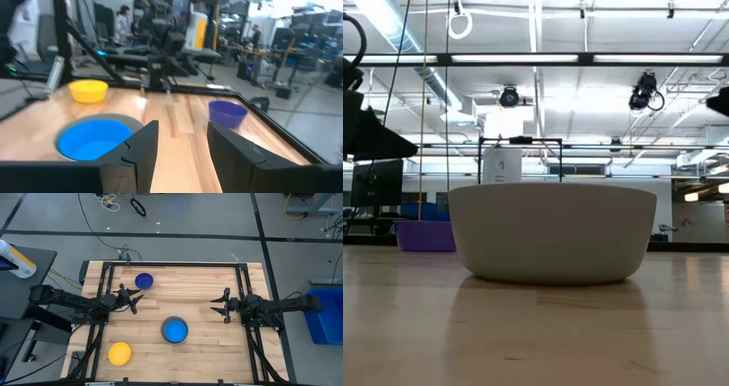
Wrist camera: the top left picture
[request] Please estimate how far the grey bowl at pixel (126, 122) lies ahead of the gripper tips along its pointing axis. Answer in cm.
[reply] about 24.3 cm
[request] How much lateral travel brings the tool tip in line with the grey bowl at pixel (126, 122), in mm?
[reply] 108 mm to the left
